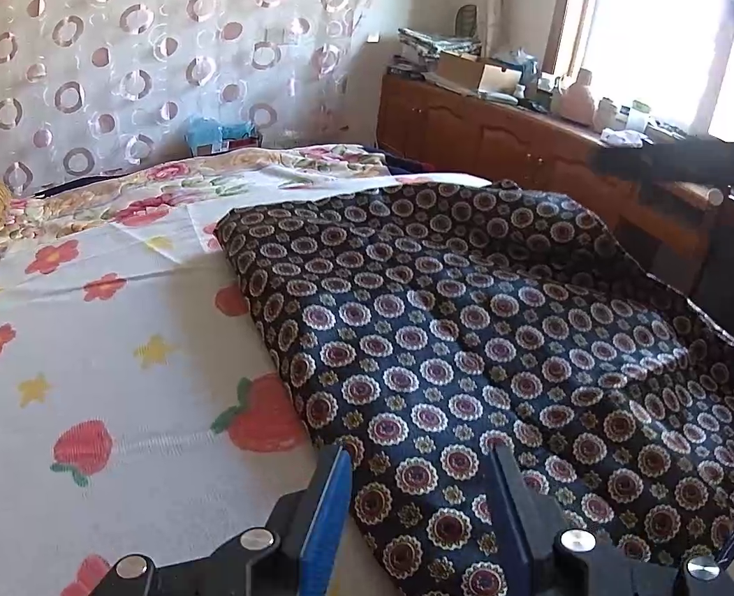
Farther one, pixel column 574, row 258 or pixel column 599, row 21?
pixel column 599, row 21

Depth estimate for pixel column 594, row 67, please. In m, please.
approx. 1.50 m

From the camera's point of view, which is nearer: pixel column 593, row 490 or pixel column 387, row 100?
pixel column 593, row 490

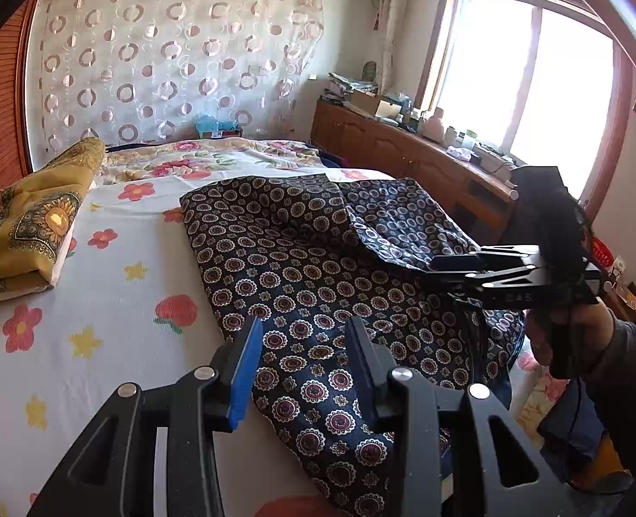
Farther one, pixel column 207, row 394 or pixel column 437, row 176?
pixel column 437, row 176

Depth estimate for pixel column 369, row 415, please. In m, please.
approx. 0.07 m

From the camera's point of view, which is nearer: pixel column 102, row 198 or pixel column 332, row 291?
pixel column 332, row 291

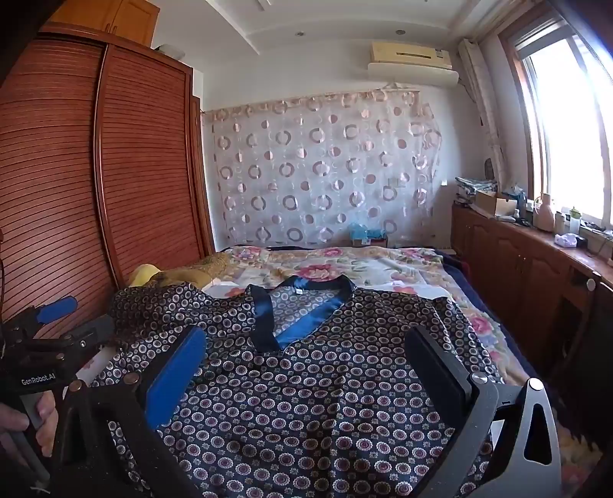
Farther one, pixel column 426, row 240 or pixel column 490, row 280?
pixel column 426, row 240

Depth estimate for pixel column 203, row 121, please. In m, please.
approx. 1.94 m

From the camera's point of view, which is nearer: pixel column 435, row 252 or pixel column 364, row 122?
pixel column 435, row 252

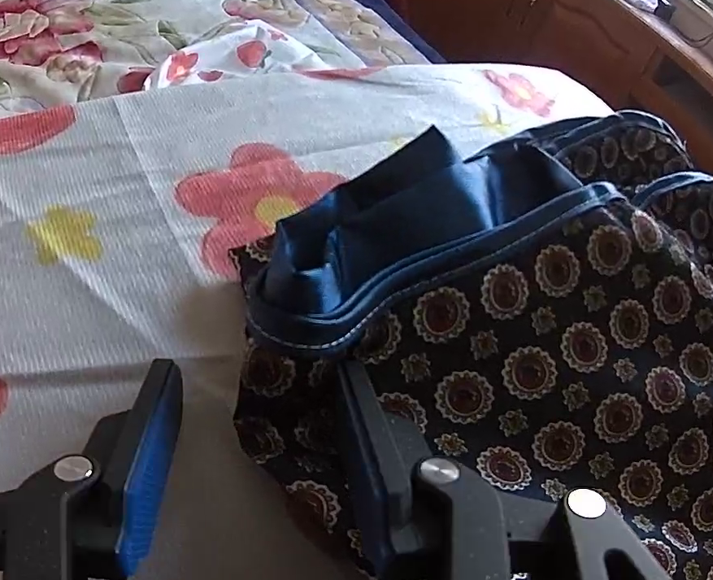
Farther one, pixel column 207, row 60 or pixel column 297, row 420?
pixel column 207, row 60

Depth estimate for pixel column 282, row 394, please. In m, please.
approx. 0.12 m

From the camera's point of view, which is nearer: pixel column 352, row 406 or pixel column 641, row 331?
pixel column 352, row 406

